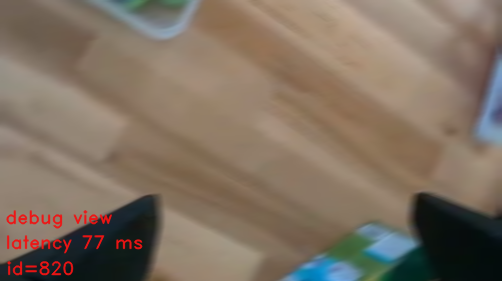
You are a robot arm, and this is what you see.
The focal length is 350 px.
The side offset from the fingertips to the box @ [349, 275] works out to 54 millimeters to the right.
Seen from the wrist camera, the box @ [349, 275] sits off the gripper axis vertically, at 113 millimeters down.
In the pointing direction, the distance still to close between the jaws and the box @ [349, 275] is 101 millimeters.
